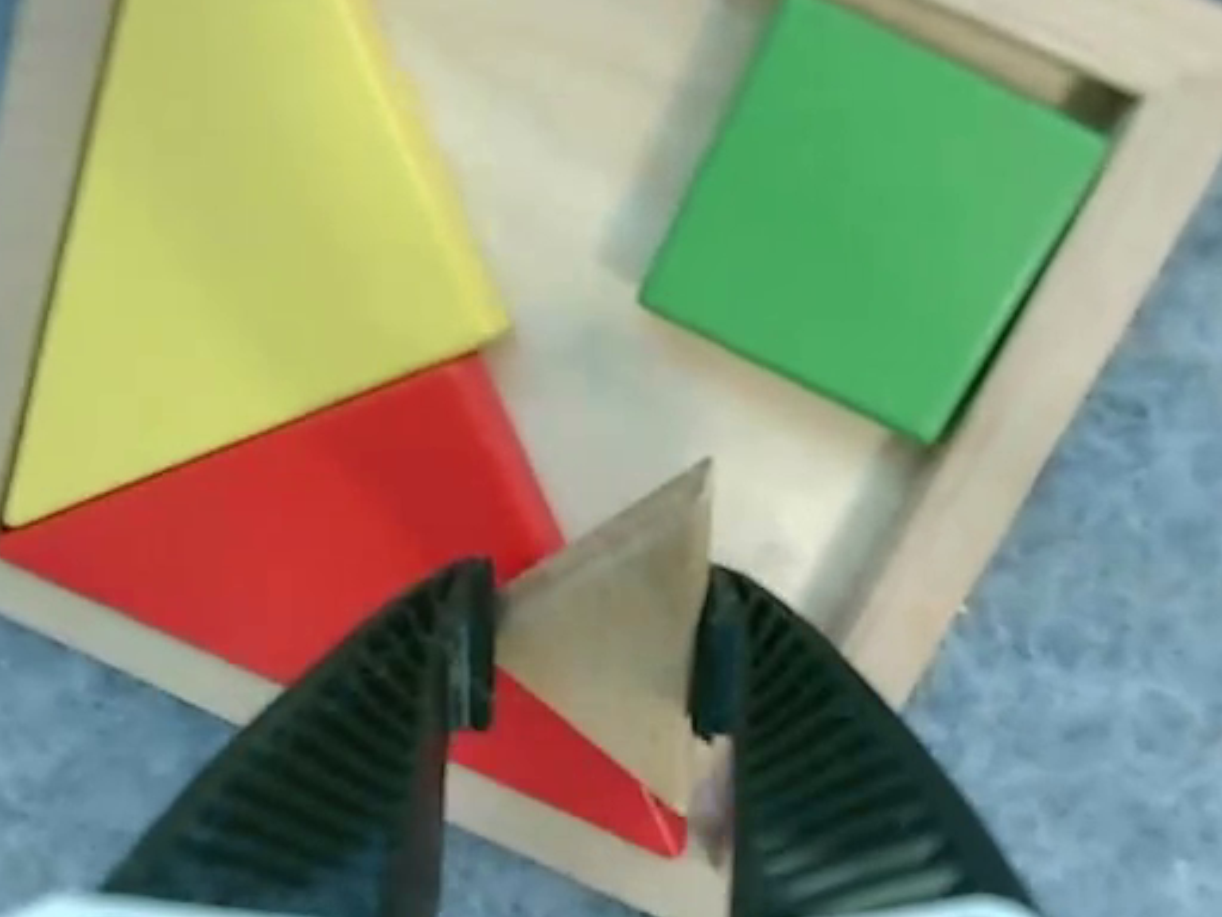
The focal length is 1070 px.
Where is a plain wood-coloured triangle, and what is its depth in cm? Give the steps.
Pixel: (597, 634)
Edge pixels: (505, 622), (693, 635)
Span in pixels = sqrt((693 - 505)^2 + (635 - 622)^2) = 188 px
Real span: about 2.1 cm
Depth = focal length * real span / span in pixels = 1070 * 2.1 / 188 = 12.0 cm
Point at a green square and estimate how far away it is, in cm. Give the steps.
Pixel: (879, 206)
Edge pixels: (795, 378), (952, 61)
Span in pixels = sqrt((952 - 795)^2 + (378 - 61)^2) = 354 px
Real span: about 3.4 cm
Depth = focal length * real span / span in pixels = 1070 * 3.4 / 354 = 10.3 cm
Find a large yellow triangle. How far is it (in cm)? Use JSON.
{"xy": [268, 259], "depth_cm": 12.0}
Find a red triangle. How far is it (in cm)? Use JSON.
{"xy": [258, 550], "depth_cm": 13.1}
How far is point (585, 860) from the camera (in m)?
0.136
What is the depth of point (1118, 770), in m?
0.132
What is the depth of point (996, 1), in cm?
10.2
